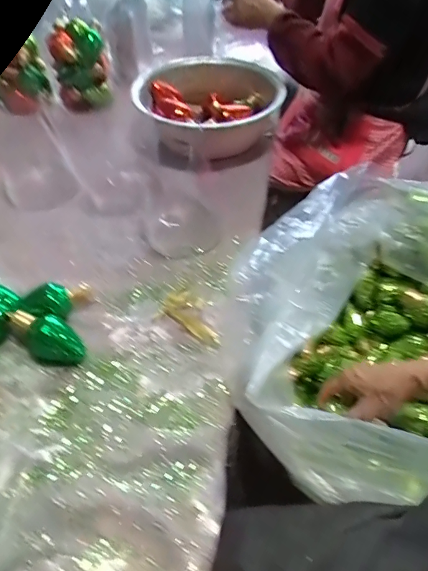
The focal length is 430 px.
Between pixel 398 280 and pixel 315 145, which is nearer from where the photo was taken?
pixel 398 280

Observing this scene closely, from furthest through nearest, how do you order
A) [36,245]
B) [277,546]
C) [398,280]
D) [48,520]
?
1. [398,280]
2. [36,245]
3. [48,520]
4. [277,546]

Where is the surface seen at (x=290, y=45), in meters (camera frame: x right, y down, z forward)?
(0.150, -0.475, 0.856)

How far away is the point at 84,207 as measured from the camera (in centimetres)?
74.4

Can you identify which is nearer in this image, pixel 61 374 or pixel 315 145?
pixel 61 374

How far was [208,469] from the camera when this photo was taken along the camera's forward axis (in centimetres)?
45.3

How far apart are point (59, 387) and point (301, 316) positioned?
30.3 centimetres

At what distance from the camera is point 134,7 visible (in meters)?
1.024

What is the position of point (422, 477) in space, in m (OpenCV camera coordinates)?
(0.209, 0.192, 0.434)

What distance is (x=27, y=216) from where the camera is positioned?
0.741 meters

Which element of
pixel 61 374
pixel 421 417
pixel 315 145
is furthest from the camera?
pixel 315 145

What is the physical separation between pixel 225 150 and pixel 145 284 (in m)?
0.324

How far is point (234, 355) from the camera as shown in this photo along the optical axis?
520 mm

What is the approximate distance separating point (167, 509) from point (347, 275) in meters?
0.412

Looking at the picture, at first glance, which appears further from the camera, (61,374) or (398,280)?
(398,280)

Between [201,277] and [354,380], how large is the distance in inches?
9.89

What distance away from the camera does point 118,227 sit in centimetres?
70.1

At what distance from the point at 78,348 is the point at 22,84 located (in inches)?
26.71

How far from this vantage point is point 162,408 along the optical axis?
1.639 feet

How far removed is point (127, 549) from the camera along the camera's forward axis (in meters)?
0.401

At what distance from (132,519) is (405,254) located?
1.867ft

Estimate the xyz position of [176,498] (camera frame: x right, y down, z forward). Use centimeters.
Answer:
(-3.8, 21.3, 43.3)

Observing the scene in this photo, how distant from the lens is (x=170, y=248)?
2.238ft
